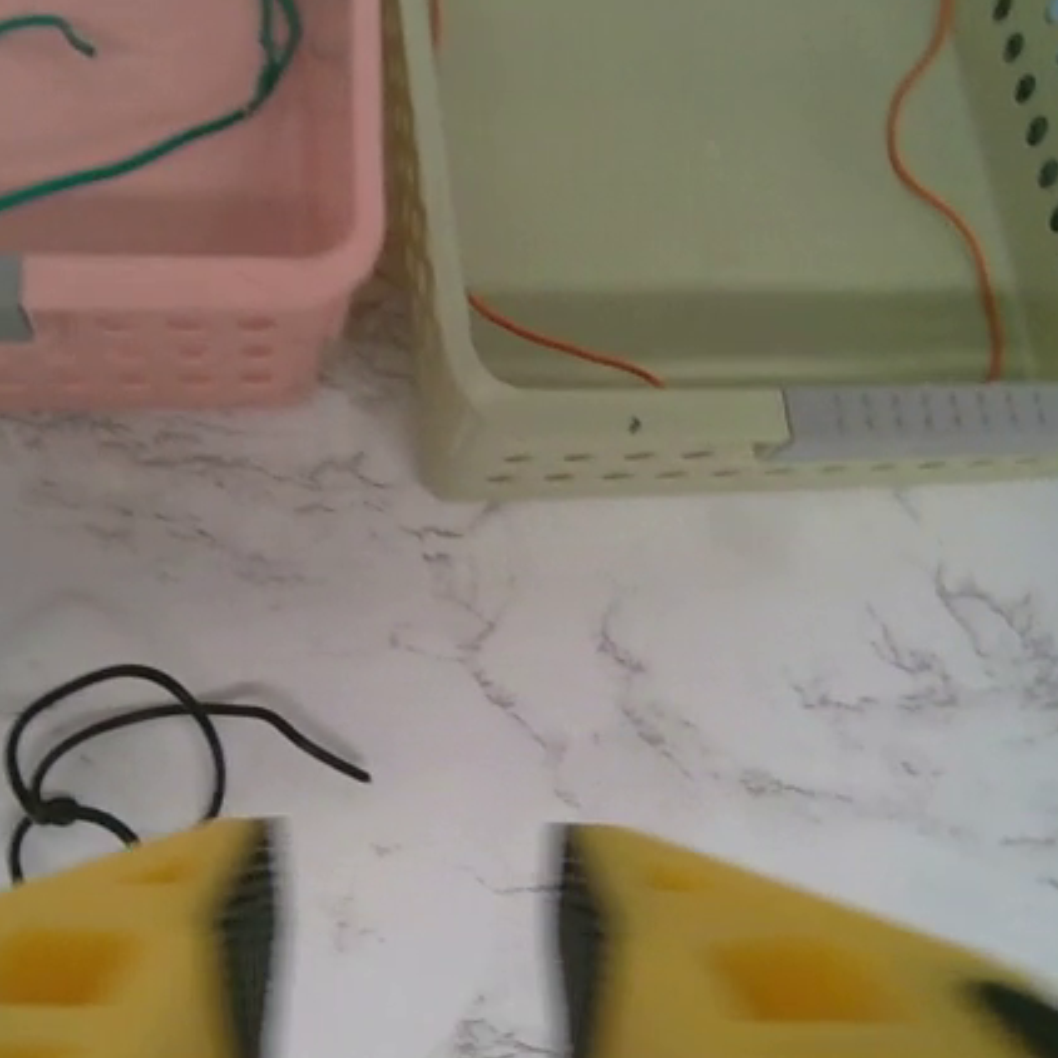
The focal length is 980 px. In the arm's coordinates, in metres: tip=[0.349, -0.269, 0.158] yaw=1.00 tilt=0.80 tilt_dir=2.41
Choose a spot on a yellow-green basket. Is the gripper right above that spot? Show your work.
Yellow-green basket: pixel (615, 445)
Going straight down, the gripper lands at: (322, 860)
Error right in the image ≈ 0.047 m
Error up in the image ≈ 0.077 m
Image right, in the arm's axes = (cos(yaw), sin(yaw)) = (cos(1.00), sin(1.00)) = (0.540, 0.841)
Image up, in the arm's axes = (-sin(yaw), cos(yaw)) = (-0.841, 0.540)
Move = error right × image right + error up × image up = 0.047 × (0.540, 0.841) + 0.077 × (-0.841, 0.540) = (-0.039, 0.081) m
Goal = tip + move = (0.349, -0.269) + (-0.039, 0.081) = (0.310, -0.188) m
Length of the move = √((-0.039)² + 0.081²) = 0.090 m
Lined up (within 0.02 m)? 0.090 ≥ 0.02, so no
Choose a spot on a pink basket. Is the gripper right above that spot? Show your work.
Pink basket: pixel (191, 349)
Going straight down, the gripper lands at: (322, 860)
Error right in the image ≈ -0.037 m
Error up in the image ≈ 0.107 m
Image right, in the arm's axes = (cos(yaw), sin(yaw)) = (cos(1.00), sin(1.00)) = (0.540, 0.841)
Image up, in the arm's axes = (-sin(yaw), cos(yaw)) = (-0.841, 0.540)
Move = error right × image right + error up × image up = -0.037 × (0.540, 0.841) + 0.107 × (-0.841, 0.540) = (-0.110, 0.027) m
Goal = tip + move = (0.349, -0.269) + (-0.110, 0.027) = (0.239, -0.242) m
Length of the move = √((-0.110)² + 0.027²) = 0.113 m
Lined up (within 0.02 m)? 0.113 ≥ 0.02, so no
